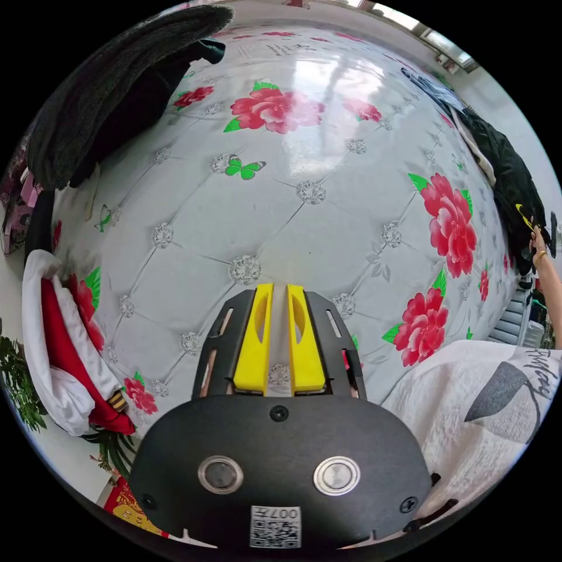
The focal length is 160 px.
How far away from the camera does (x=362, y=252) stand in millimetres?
194

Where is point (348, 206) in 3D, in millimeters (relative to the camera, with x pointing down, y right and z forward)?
(-104, 84, 190)

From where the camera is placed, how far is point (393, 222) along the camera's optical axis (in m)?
0.19

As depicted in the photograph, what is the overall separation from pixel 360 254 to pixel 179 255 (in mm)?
230

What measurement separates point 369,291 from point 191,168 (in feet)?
0.98

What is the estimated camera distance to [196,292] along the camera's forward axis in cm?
18.6

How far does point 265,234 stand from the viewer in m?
0.19

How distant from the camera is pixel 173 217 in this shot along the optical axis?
0.583 feet

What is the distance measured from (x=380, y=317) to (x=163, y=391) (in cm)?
35.7

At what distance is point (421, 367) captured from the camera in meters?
0.21

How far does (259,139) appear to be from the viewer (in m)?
0.18

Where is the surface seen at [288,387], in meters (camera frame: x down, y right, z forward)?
(0.139, 0.007, 0.201)

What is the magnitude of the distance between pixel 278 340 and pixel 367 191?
0.769 ft

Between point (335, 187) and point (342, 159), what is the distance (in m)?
0.05

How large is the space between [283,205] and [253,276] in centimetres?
9.3

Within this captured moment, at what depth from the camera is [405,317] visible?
0.20 metres

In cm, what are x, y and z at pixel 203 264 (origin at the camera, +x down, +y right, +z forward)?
(-2.8, -9.7, 18.5)

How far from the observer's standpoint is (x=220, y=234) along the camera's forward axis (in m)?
0.18
